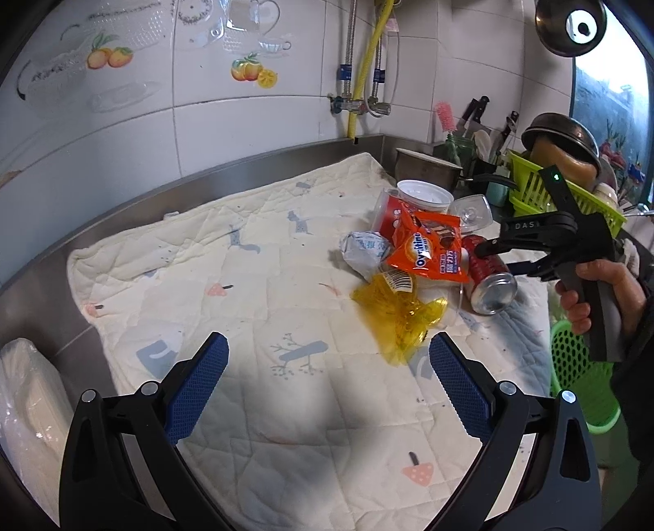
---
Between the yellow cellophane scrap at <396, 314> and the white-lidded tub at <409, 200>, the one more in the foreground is the yellow cellophane scrap.
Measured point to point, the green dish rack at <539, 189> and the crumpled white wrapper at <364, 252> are 22.1 inches apart.
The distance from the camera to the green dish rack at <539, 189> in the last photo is 18.0 inches.
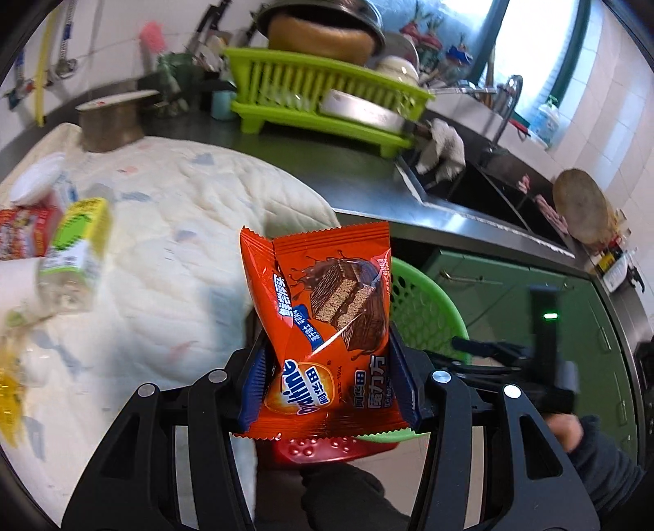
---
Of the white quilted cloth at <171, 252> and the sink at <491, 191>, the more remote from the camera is the sink.
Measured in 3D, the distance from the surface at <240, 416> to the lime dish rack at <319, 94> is 19.3 inches.
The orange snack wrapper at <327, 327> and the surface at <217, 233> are 7.4 inches apart.
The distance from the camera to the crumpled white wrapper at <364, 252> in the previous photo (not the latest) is 11.7 inches.
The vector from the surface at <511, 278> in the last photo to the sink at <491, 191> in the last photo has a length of 12.3 inches.
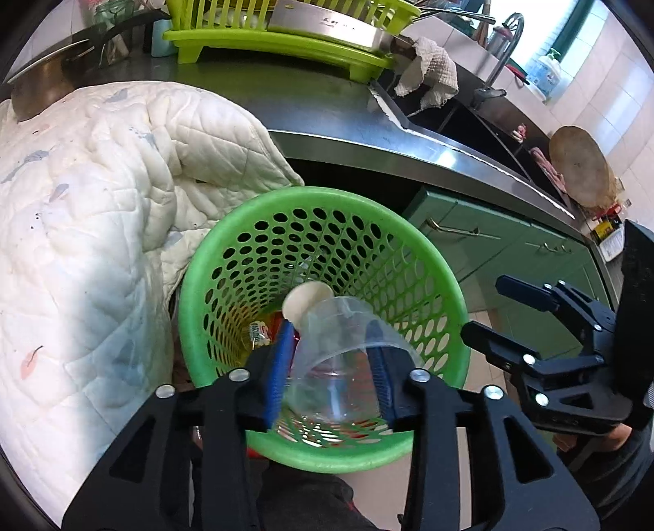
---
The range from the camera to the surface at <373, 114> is 11.3 inches.
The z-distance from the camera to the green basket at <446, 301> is 10.0 inches.
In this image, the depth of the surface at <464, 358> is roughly 8.2 inches.
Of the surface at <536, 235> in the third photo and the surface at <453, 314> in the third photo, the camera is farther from the surface at <536, 235> in the third photo.
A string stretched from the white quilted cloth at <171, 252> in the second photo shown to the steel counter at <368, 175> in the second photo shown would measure 13.6 inches.
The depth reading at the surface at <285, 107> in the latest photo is 9.2 inches.
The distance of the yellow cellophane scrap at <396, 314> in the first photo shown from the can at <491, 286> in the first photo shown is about 4.9 inches.
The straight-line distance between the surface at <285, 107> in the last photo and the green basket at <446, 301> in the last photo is 10.9 inches.
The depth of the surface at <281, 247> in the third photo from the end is 14.5 inches.
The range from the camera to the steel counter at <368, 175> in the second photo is 16.9 inches.
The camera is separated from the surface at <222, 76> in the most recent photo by 9.7 inches.
